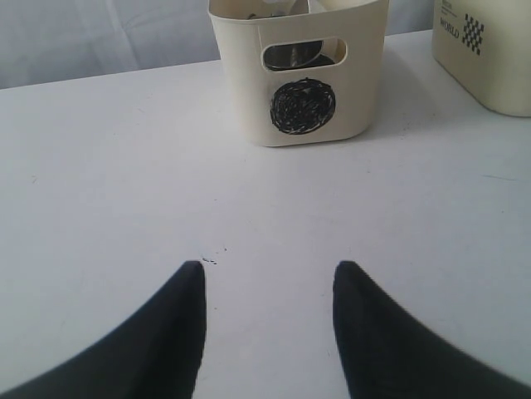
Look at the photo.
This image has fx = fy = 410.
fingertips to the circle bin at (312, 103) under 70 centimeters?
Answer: yes
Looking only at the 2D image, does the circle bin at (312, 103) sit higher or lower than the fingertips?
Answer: higher
